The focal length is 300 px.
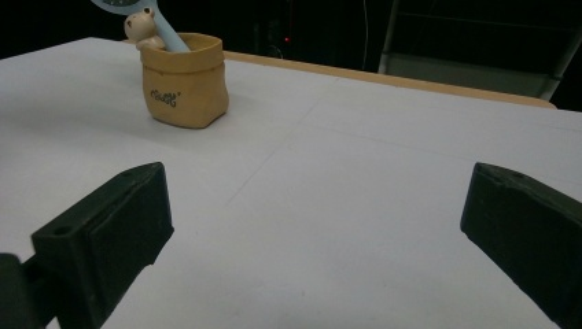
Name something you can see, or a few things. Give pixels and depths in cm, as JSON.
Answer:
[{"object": "blue handle", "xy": [165, 32], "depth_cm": 27.3}, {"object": "pot", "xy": [184, 82], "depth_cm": 27.0}]

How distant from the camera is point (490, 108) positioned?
0.339m

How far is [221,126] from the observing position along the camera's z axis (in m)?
0.306

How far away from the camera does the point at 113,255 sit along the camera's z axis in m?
0.062

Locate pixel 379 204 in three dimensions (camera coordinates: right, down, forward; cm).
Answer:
(6.4, 2.9, 21.4)

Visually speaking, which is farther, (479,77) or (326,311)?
(479,77)

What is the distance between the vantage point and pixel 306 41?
182.0 centimetres

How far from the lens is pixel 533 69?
1.330 m

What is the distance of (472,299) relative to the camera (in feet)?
0.511

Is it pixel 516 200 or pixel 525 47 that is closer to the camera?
pixel 516 200

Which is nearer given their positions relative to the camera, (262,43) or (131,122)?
(131,122)

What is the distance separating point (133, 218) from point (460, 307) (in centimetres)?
16.1

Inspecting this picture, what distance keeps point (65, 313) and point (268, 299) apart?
0.113m

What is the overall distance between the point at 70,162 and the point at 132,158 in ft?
0.166

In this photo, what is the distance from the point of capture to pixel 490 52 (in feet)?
4.516

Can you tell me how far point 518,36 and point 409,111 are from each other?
1.392m

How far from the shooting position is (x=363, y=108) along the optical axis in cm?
34.1

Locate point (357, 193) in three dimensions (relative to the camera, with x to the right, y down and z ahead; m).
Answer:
(0.050, 0.022, 0.223)
